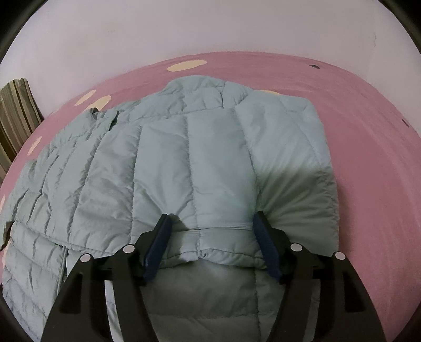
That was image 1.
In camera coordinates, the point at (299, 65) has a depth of 33.8 centimetres.
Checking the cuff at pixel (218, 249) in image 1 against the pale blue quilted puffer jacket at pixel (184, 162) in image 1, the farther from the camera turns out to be the pale blue quilted puffer jacket.
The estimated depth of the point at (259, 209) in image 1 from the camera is 10.8 centimetres.
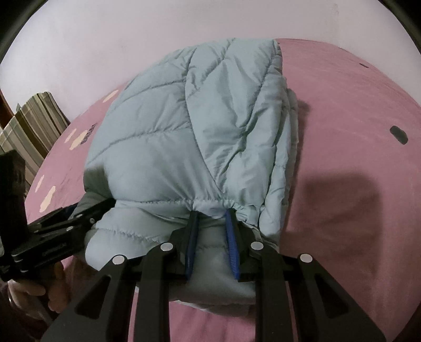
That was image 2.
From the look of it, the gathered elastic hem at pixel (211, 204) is 11.8 centimetres from the camera.
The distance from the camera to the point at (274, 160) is 10.7 centimetres.
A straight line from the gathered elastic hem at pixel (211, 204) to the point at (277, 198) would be 4.8 centimetres long.
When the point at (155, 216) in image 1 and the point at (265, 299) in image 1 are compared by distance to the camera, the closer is the point at (265, 299) in image 1.
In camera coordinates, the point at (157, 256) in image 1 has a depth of 7.5 centimetres.
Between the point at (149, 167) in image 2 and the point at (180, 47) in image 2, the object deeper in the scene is the point at (180, 47) in image 2.
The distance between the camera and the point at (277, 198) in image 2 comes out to 10.2 centimetres.
